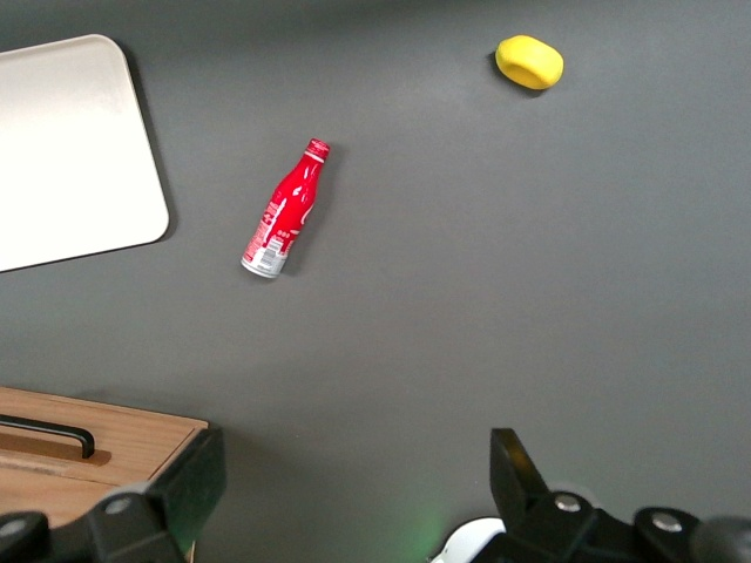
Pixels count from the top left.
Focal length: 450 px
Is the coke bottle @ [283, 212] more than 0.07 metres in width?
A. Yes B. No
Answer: B. No
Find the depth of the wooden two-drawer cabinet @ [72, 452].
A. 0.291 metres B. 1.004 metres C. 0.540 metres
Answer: C. 0.540 metres
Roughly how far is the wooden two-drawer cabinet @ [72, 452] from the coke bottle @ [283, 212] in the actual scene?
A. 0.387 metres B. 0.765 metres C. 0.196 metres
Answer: A. 0.387 metres
